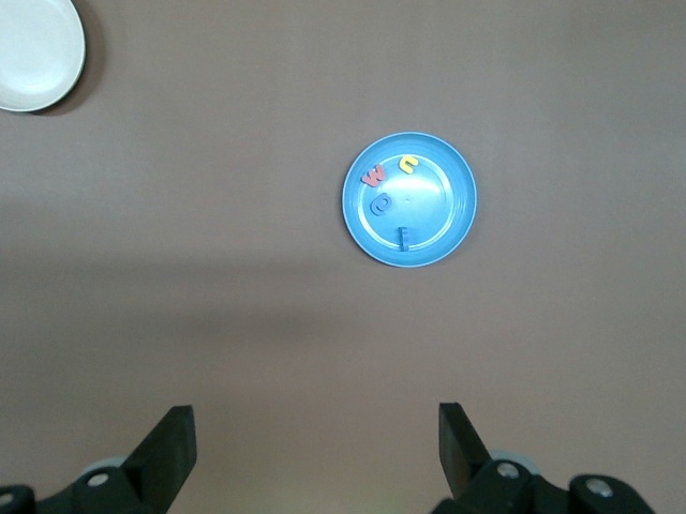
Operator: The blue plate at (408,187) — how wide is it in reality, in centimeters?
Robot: That'd be about 19.7 cm.
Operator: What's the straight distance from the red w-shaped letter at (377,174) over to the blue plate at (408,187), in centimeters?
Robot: That's roughly 5.2 cm.
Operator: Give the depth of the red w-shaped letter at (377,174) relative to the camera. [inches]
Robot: That's 24.4 in.
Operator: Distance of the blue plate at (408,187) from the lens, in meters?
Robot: Close to 0.625 m.
